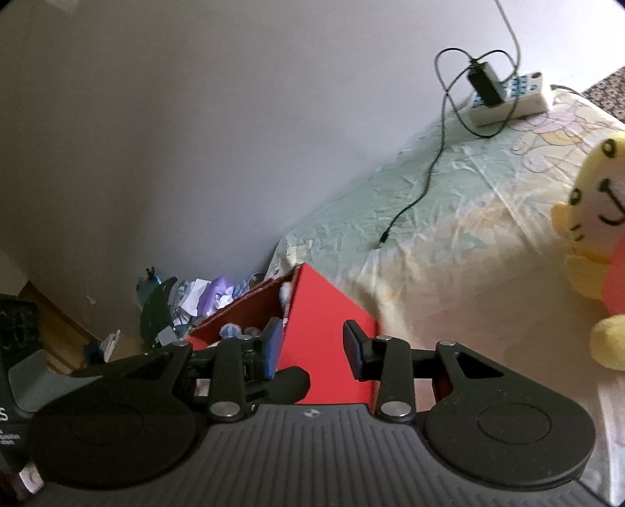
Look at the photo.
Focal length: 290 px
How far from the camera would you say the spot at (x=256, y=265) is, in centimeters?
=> Around 95 cm
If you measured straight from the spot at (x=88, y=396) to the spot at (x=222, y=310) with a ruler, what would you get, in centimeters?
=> Around 35 cm
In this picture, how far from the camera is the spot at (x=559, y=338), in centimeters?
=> Around 17 cm
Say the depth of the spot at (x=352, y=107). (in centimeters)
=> Around 56 cm
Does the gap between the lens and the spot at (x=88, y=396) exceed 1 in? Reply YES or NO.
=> YES
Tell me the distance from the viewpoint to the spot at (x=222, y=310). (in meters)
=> Around 0.39 m
